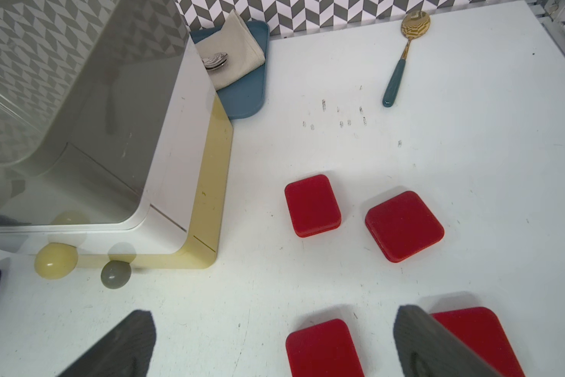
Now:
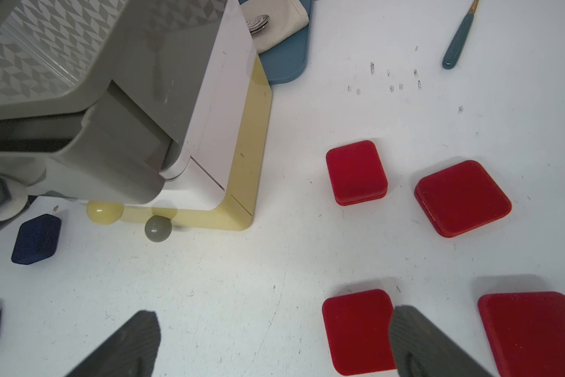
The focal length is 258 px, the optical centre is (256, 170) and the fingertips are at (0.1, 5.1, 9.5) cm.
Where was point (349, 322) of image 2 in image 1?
[311, 354]
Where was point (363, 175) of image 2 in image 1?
[319, 207]
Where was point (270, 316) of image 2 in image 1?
[236, 356]
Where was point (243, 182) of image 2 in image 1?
[206, 220]
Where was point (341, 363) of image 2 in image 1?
out of view
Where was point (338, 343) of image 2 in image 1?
out of view
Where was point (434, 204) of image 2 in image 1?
[382, 232]
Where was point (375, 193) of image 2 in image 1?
[331, 224]
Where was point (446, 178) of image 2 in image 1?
[390, 207]
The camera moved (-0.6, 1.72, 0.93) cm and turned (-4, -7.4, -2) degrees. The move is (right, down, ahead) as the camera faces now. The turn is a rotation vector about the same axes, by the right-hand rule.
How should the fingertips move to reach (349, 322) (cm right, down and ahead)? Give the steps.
Same point in image 1: (311, 354)
Lens distortion: small, but non-square pixels can throw off triangulation
Depth by eye ≈ 21.7 cm
Right of the camera ≈ 7.7 cm
Down from the camera ≈ 11.9 cm
From the fingertips = (right, down, depth) - fingertips = (7.7, 11.9, 21.7) - (0.1, 5.1, 9.5) = (7.6, 6.8, 12.2) cm
Between the fingers? no
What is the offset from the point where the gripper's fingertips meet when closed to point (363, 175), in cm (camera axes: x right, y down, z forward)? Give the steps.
Same point in image 1: (319, 207)
Lens distortion: small, but non-square pixels can throw off triangulation
Depth by eye ≈ 26.7 cm
Right of the camera = (x - centre x) · depth / focal length = (363 - 256) · 26.7 / 258 = 11.1 cm
Down from the camera = (y - centre y) · depth / focal length = (175 - 170) · 26.7 / 258 = 0.5 cm
From the fingertips = (right, down, depth) - fingertips = (11.1, 0.5, 26.7) - (0.1, 5.1, 9.5) = (11.0, -4.6, 17.2) cm
Between the fingers? no
